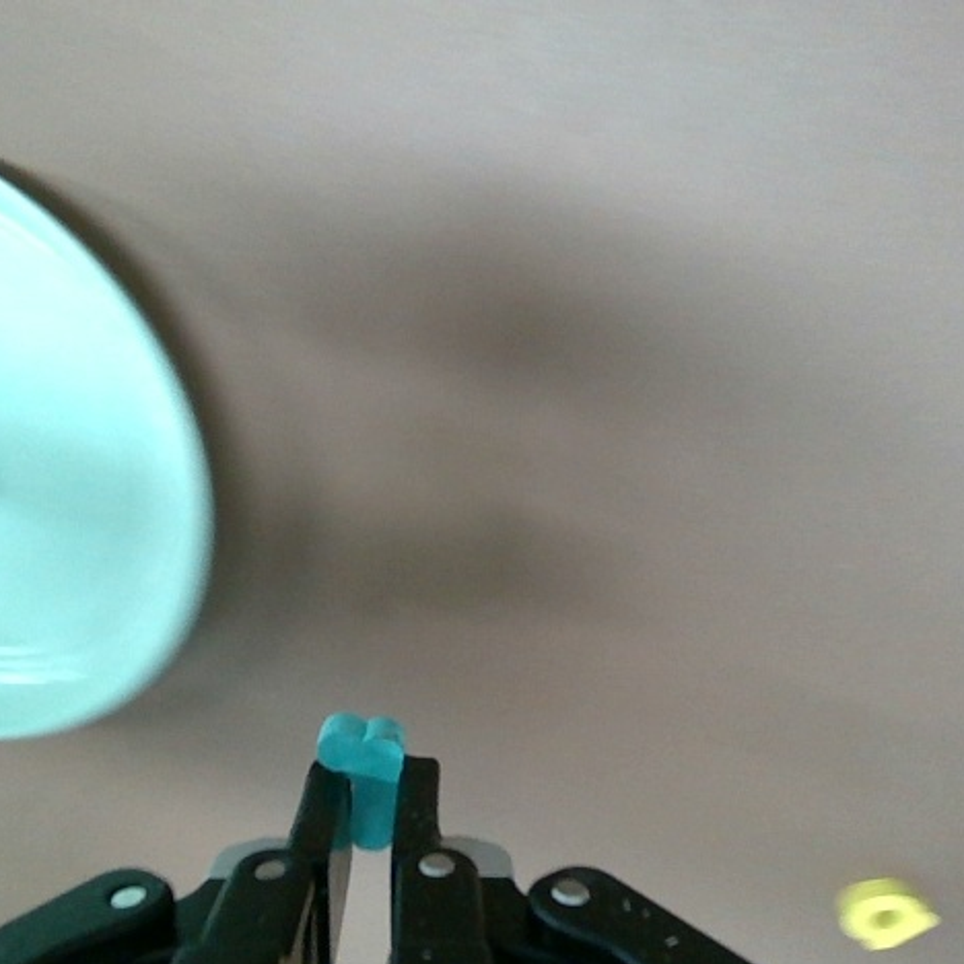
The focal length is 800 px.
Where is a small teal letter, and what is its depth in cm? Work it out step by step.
Location: (365, 748)
Edges: (351, 835), (365, 719)
Span in pixels = √((365 - 351)² + (835 - 719)²) = 117 px
True span ≈ 2.2 cm
Depth = focal length × true span / span in pixels = 800 × 2.2 / 117 = 15.0 cm
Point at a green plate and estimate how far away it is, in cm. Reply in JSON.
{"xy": [25, 310], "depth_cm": 23.1}
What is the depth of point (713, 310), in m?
0.214
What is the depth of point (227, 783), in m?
0.306
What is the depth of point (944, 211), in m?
0.198
